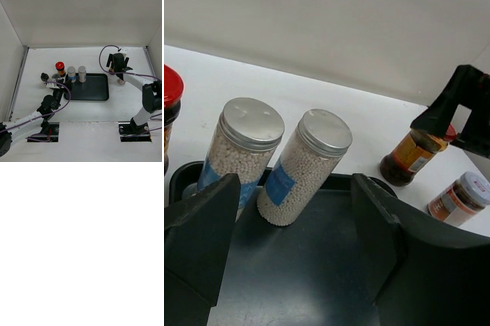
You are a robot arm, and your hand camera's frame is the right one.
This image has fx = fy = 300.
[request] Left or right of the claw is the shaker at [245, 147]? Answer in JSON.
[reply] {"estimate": "left"}
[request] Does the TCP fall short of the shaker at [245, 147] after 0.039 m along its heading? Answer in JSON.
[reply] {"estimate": true}
